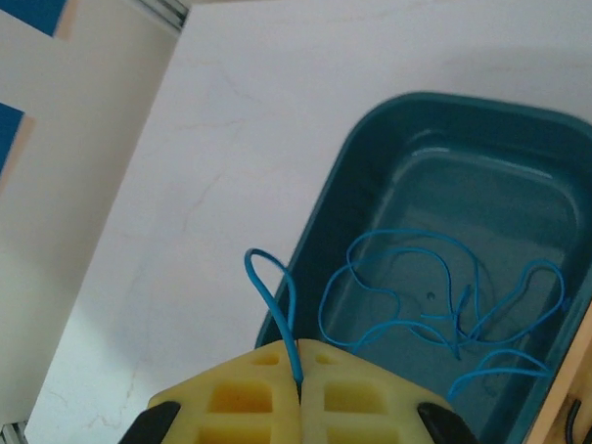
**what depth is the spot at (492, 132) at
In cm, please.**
About 24.2 cm.

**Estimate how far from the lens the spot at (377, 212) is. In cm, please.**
About 31.1 cm.

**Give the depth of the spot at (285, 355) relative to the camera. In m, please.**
About 0.082 m.

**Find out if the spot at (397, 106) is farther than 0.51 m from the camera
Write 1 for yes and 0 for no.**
0

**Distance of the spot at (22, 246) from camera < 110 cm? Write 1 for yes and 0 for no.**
1

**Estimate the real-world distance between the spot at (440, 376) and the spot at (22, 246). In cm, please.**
About 58.9 cm.

